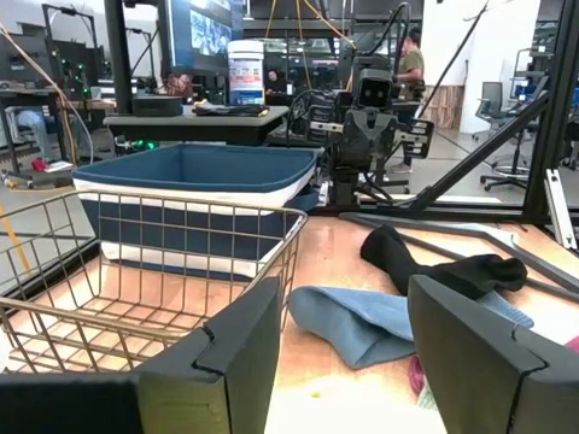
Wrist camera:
- What's the distance between point 413,375 and point 116,46?
Options: 0.548 meters | 0.259 meters | 2.458 meters | 1.161 meters
- 1.161 meters
- How much is the distance from point 279,142 to point 87,365?
Options: 0.852 meters | 0.454 meters
- 0.852 meters
- Which is nearer to the camera, would you say: point 116,46 or point 357,103?
Options: point 116,46 | point 357,103
- point 357,103
- Which is nearer in depth, point 279,142 or point 413,375?
Options: point 413,375 | point 279,142
- point 413,375
- distance from camera to point 449,316?
Options: 0.019 meters | 0.079 meters | 0.009 meters | 0.038 meters
- 0.079 meters
- Tell me if point 87,365 is beyond 0.15 meters from the camera.
Options: Yes | No
- Yes
- For this image, determine the depth of point 156,104.
Options: 0.577 meters | 2.261 meters | 1.142 meters
- 1.142 meters
- Point 357,103 is how far from point 449,316?
Options: 0.550 meters | 1.188 meters
- 0.550 meters
